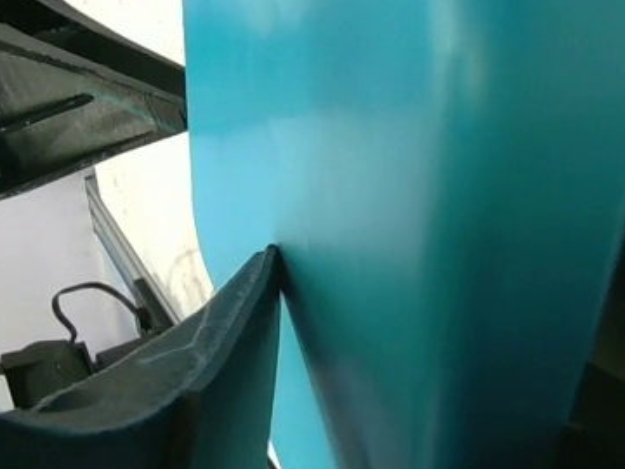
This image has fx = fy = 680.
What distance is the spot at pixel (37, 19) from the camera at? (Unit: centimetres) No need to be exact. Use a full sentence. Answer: The estimated depth of the spot at pixel (37, 19) from the camera is 28 centimetres.
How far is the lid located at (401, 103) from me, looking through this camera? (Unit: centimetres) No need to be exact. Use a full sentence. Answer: In camera coordinates, the lid located at (401, 103) has a depth of 7 centimetres.
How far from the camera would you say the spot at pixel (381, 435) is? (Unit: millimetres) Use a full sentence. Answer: The spot at pixel (381, 435) lies at roughly 94 millimetres from the camera.
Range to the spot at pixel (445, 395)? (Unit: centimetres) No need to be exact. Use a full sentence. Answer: Measured from the camera, the spot at pixel (445, 395) is 7 centimetres away.
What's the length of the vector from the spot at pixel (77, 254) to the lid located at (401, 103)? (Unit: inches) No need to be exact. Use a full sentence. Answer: Measured in 3D, the distance from the spot at pixel (77, 254) to the lid located at (401, 103) is 36 inches.
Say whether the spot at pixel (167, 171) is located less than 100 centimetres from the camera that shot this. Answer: yes
